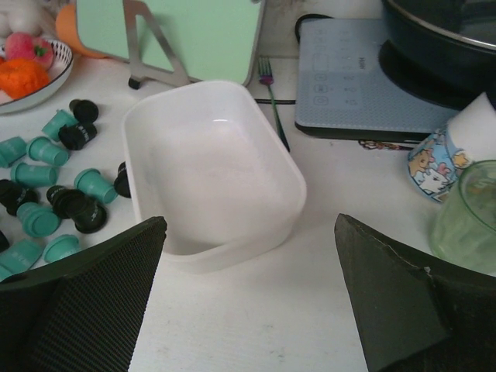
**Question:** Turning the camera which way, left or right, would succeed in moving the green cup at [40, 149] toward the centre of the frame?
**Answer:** left

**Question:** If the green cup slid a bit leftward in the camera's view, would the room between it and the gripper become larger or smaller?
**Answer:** larger

